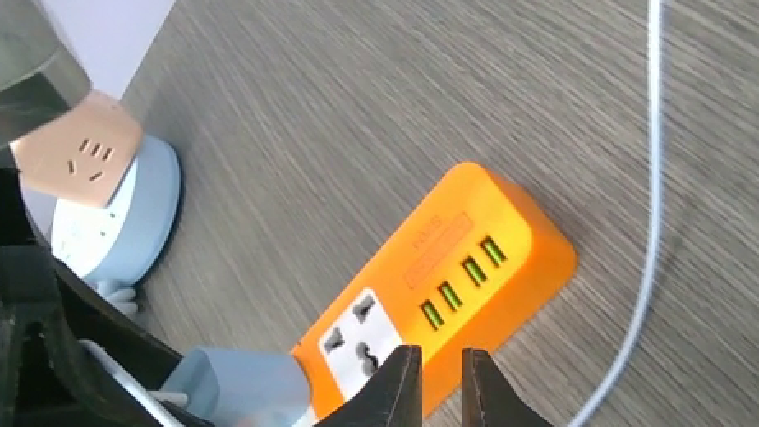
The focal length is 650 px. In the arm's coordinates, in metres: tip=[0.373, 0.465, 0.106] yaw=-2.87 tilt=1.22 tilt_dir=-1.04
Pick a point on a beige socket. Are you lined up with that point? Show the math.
Beige socket: at (78, 158)
Spot straight below the gripper: (586, 394)
Error right in the picture ≈ -0.258 m
Error up in the picture ≈ 0.135 m
Picture right, in the arm's axes = (cos(yaw), sin(yaw)) = (cos(-2.87), sin(-2.87)) = (-0.963, -0.268)
Picture up, in the arm's axes = (-sin(yaw), cos(yaw)) = (0.268, -0.963)
Move = error right × picture right + error up × picture up = -0.258 × (-0.963, -0.268) + 0.135 × (0.268, -0.963) = (0.285, -0.061) m
New position = tip + move = (0.373, 0.465) + (0.285, -0.061) = (0.658, 0.404) m
Length of the move = √(0.285² + (-0.061)²) = 0.291 m
Lined up (within 0.02 m)? 0.291 ≥ 0.02, so no
